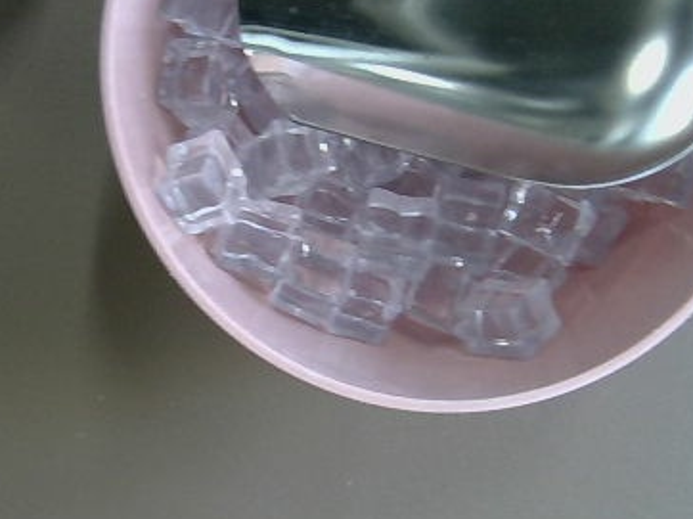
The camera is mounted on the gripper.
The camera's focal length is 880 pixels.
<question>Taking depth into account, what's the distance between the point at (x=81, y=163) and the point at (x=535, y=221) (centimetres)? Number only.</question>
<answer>17.0</answer>
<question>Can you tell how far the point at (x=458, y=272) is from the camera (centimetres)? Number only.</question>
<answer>30.4</answer>
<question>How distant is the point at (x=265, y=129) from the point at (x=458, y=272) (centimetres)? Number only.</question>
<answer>8.1</answer>
